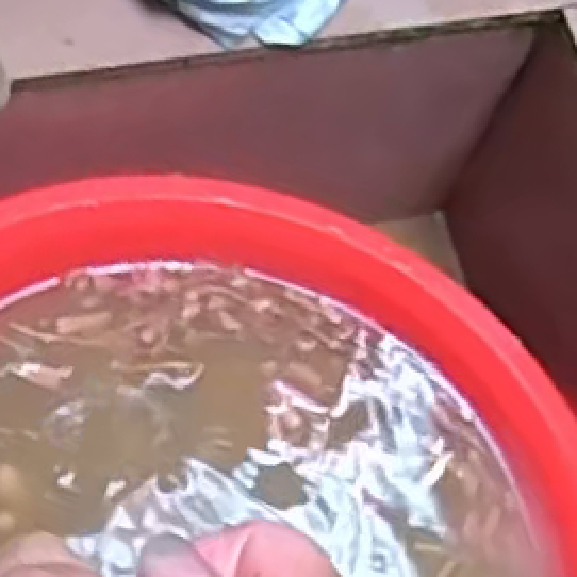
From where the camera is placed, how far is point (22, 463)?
591 mm

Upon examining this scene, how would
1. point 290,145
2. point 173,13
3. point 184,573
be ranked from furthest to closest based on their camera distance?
point 290,145
point 173,13
point 184,573

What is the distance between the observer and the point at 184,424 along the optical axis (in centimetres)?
60.5

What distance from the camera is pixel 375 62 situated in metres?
0.612

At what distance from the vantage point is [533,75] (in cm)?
65.0

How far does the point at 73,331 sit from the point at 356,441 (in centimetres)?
15.1

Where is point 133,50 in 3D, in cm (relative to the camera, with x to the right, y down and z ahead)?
(-7.1, -10.9, 56.8)

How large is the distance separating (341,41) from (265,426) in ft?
0.618

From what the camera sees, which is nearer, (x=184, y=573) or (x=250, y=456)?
(x=184, y=573)

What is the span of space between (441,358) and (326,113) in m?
0.135

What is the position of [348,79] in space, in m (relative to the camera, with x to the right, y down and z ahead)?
(0.028, -0.101, 0.616)

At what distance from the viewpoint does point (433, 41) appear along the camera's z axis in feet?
2.001

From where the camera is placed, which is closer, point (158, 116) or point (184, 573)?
point (184, 573)

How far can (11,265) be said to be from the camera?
1.987 feet

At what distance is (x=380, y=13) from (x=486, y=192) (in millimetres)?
182

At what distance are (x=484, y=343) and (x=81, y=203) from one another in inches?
8.25

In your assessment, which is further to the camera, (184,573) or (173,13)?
(173,13)

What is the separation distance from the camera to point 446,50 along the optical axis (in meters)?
0.614

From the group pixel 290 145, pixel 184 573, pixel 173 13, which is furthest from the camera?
pixel 290 145

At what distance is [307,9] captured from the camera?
58.1 centimetres

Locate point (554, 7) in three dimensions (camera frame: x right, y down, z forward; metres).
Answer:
(0.125, -0.133, 0.611)

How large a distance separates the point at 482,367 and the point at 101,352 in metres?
0.188

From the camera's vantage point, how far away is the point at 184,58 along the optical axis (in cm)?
57.5
